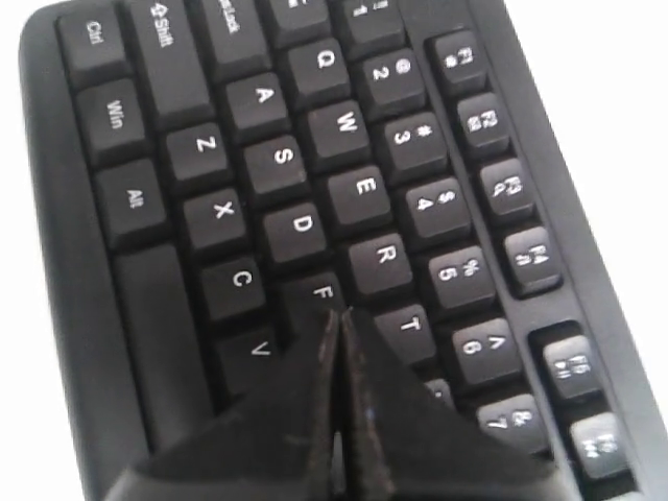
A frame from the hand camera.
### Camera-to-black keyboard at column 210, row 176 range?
13.8 cm

